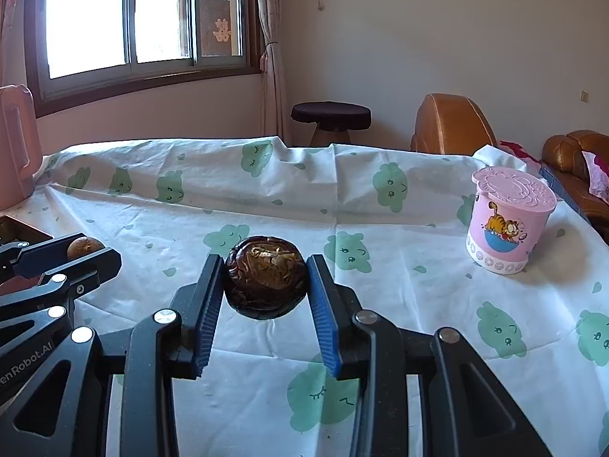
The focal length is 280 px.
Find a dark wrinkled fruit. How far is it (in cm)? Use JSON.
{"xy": [265, 278], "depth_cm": 10.5}
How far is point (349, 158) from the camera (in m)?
0.351
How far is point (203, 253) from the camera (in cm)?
27.2
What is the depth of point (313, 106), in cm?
206.7
